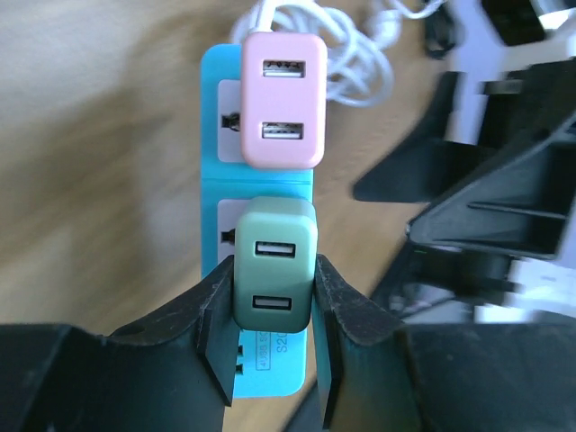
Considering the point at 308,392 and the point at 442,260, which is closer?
the point at 308,392

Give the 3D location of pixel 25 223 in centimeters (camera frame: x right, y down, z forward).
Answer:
(-12.3, 0.1, 16.2)

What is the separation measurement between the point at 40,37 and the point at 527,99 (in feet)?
0.849

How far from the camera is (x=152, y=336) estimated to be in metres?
0.065

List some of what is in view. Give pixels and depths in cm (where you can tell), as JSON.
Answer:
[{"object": "green plug", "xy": [274, 262], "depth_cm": 11.4}, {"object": "white cable", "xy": [352, 54]}, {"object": "pink plug", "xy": [282, 101], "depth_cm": 11.7}]

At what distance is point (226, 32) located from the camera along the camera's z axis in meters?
0.237

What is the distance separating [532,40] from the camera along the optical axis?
0.216 m

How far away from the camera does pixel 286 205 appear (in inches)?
4.87

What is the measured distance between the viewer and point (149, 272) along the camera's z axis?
0.217m

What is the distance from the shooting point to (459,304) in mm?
514

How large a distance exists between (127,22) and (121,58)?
0.019 m

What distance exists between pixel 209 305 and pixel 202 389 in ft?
0.064

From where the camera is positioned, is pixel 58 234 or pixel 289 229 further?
pixel 58 234

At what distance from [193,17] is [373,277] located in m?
0.387

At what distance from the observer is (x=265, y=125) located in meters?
0.120

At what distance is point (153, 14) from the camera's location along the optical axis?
7.70 inches

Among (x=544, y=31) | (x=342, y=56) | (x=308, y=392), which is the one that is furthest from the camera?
(x=308, y=392)

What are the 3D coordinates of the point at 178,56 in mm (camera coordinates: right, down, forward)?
(-68, -100, 212)
